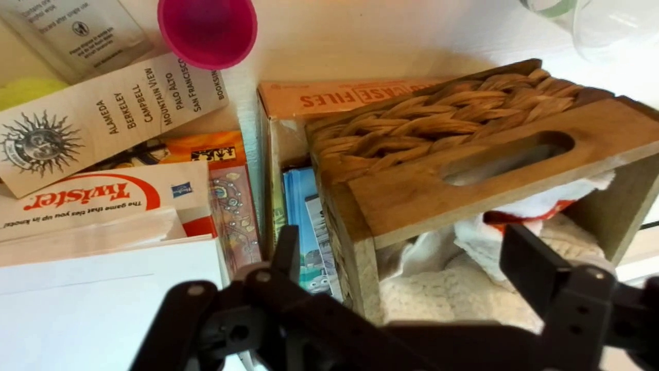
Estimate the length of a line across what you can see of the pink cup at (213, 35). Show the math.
Actual size ≈ 5.7 cm
Opposite edges: (162, 35), (256, 35)
Apparent size = 256 - 162 = 94 px
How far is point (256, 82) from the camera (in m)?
0.299
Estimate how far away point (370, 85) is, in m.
0.309
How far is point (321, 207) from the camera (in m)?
0.308
